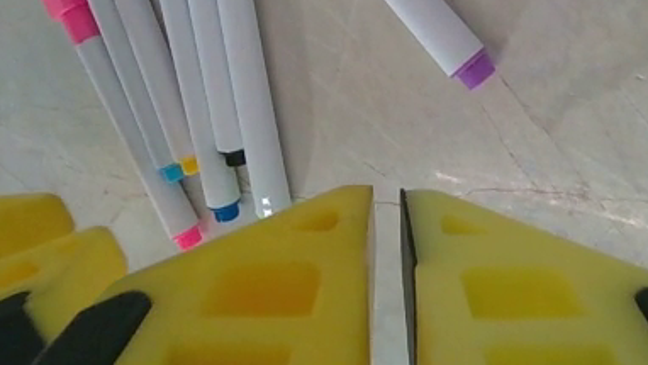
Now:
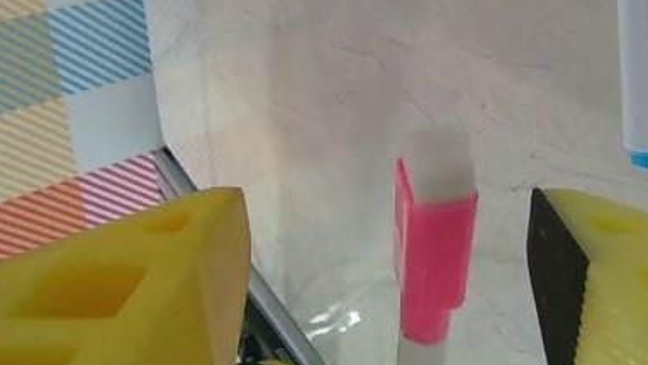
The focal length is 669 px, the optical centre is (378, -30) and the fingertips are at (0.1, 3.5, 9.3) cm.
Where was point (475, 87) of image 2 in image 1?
[52, 141]
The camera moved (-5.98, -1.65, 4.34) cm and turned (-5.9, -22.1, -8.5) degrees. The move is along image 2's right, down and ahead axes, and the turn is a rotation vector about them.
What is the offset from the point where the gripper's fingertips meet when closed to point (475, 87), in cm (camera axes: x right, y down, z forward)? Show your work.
In image 1: (52, 141)
Lens distortion: small
Without the rotation = (52, 141) rotated by (5.9, 22.1, 8.5) degrees = (321, 29)
Shift in x = 321 - 475 = -154 px
Pixels from centre = 321 - 378 = -57 px
Depth = (focal length · move right - pixels from centre · move ahead) / shift = (669 · (-5.98) - (-57) · 4.34) / (-154) = (-4000.62 - (-247.38)) / (-154) = -3753.24 / (-154) = 24.4 cm
Right of the camera = (x - centre x) · depth / focal length = (475 - 378) · 24.4 / 669 = 3.5 cm
Down from the camera = (y - centre y) · depth / focal length = (87 - (-30)) · 24.4 / 669 = 4.3 cm
From the fingertips = (right, down, depth) - fingertips = (3.5, 4.3, 24.4) - (0.1, 3.5, 9.3) = (3.4, 0.8, 15.1) cm
Would closing now pinch that exact spot? no
